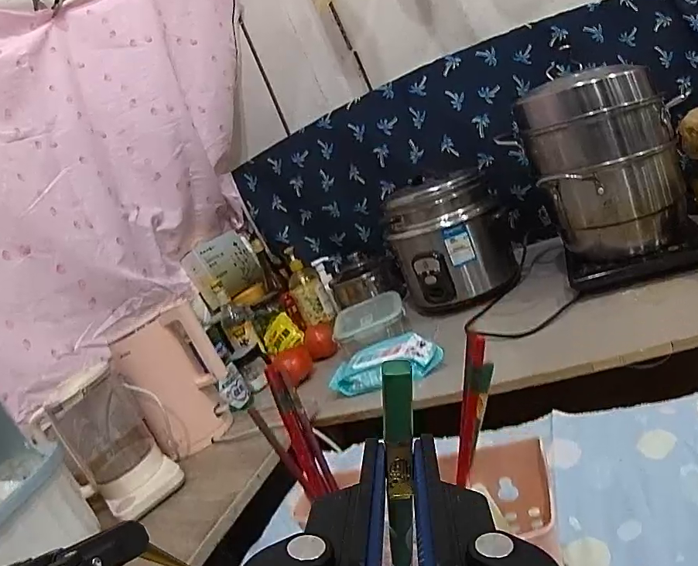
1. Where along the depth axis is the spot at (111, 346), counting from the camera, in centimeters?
About 75.5 cm.
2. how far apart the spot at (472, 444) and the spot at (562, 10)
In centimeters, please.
About 116.2 cm.
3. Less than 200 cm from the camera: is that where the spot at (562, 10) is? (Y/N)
Y.
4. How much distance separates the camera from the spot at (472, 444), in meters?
About 0.302 m.
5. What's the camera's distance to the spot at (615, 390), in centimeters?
About 60.1 cm.
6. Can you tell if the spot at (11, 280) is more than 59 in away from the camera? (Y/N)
N.
